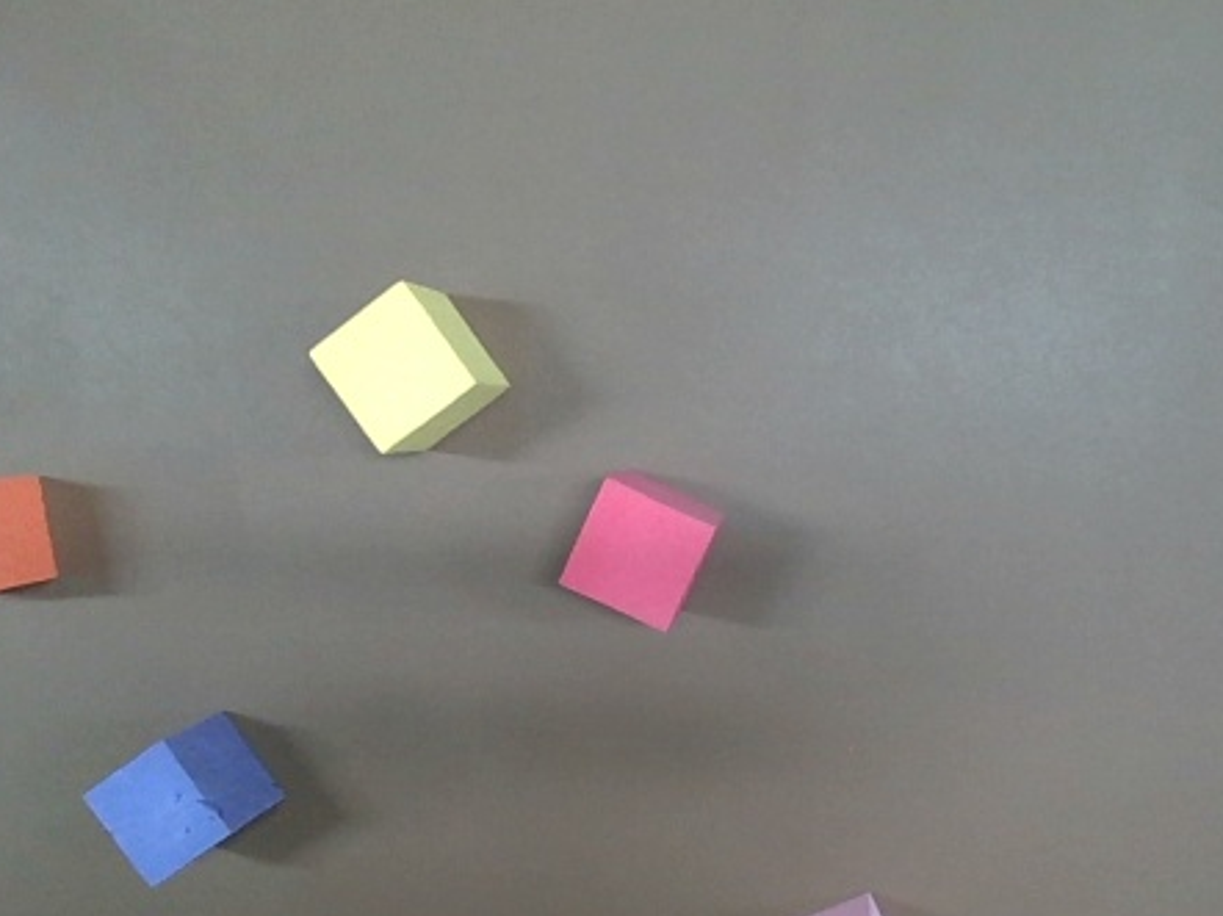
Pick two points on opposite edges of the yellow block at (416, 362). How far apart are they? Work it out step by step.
True size ~ 7.3 cm
Edges: (352, 411), (467, 324)
Size in pixels = sqrt((467 - 352)**2 + (411 - 324)**2) = 144 px
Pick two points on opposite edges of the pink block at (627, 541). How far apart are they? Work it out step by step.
True size ~ 5.9 cm
Edges: (584, 522), (695, 572)
Size in pixels = sqrt((695 - 584)**2 + (572 - 522)**2) = 122 px
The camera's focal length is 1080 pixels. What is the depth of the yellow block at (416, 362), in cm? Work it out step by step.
Depth = focal length * true size / size in pixels = 1080 * 7.3 / 144 = 54.8 cm
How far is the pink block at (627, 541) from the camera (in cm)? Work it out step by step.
Depth = focal length * true size / size in pixels = 1080 * 5.9 / 122 = 52.2 cm
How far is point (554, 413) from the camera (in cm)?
57.2
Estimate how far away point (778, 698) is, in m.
0.593
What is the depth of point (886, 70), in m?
0.530
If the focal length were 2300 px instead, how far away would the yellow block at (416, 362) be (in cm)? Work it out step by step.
Depth = focal length * true size / size in pixels = 2300 * 7.3 / 144 = 116.6 cm
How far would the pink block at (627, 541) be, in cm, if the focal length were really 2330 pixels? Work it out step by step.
Depth = focal length * true size / size in pixels = 2330 * 5.9 / 122 = 112.7 cm
